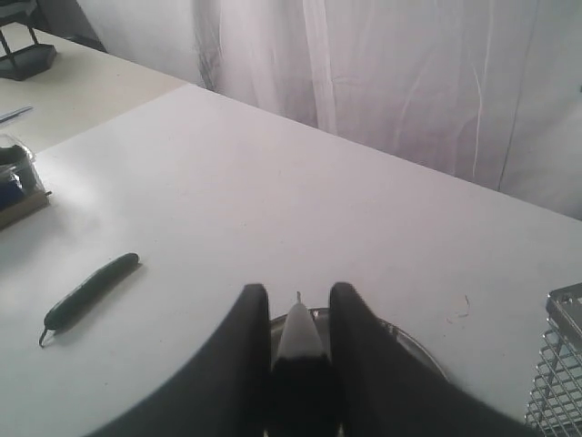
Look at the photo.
* **the side table near (x=83, y=86) distance to camera (centimetres):** 127
* **sensor-to-pixel (x=17, y=92) distance (centimetres):** 129
* **distance to pixel (x=129, y=117) minus distance to pixel (x=142, y=218) (centimetres):** 31
* **pixel (x=30, y=193) depth estimate (centimetres):** 79
* **pixel (x=220, y=143) depth (centimetres):** 90
* **proximity winner pixel (x=264, y=316) vs pixel (x=259, y=81):** pixel (x=264, y=316)
